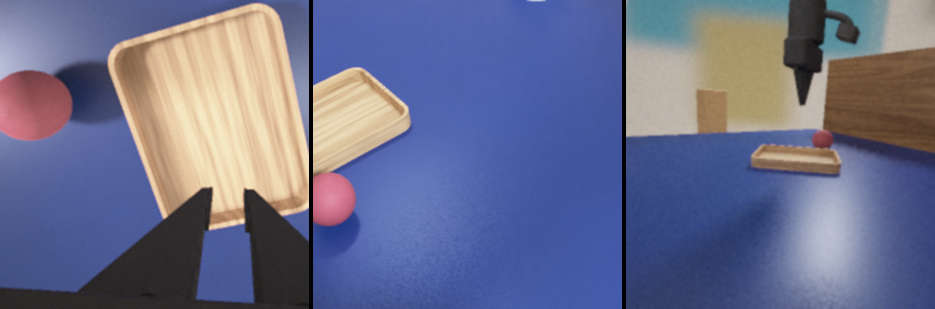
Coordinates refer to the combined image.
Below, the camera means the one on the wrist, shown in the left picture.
less depth (the ball at (30,105) vs the spot at (48,203)): the ball at (30,105)
3D dist the ball at (30,105) to the tray at (217,113): 142 millimeters
proximity winner the tray at (217,113) vs the spot at (114,133): the tray at (217,113)
the spot at (44,61) distance from lens: 266 millimeters
d(the spot at (234,119), the spot at (99,19)): 142 millimeters
camera-to-spot at (234,119) distance: 238 millimeters
measured distance the spot at (11,86) to the spot at (114,133): 89 millimeters
the spot at (99,19) distance from lens: 237 millimeters
